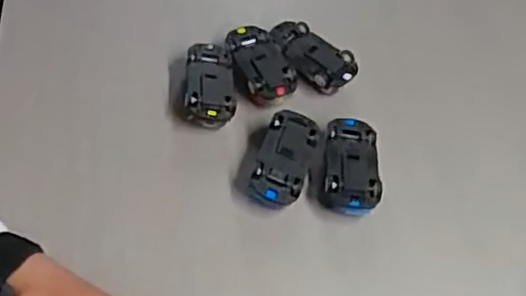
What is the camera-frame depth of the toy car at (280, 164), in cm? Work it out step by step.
Opposite edges: (301, 114), (267, 205)
True size across the line of sight ~ 5.7 cm
Size in the image = sqrt((301 - 267)**2 + (205 - 114)**2) = 97 px
Focal length ~ 660 px
Distance = focal length * true size / size in the image = 660 * 5.7 / 97 = 38.8 cm
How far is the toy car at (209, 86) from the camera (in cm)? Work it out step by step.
Opposite edges: (212, 43), (208, 129)
True size across the line of sight ~ 5.5 cm
Size in the image = sqrt((212 - 208)**2 + (129 - 43)**2) = 86 px
Distance = focal length * true size / size in the image = 660 * 5.5 / 86 = 42.2 cm
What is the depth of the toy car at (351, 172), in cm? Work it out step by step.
Opposite edges: (358, 119), (347, 215)
True size across the line of sight ~ 5.6 cm
Size in the image = sqrt((358 - 347)**2 + (215 - 119)**2) = 97 px
Distance = focal length * true size / size in the image = 660 * 5.6 / 97 = 38.1 cm
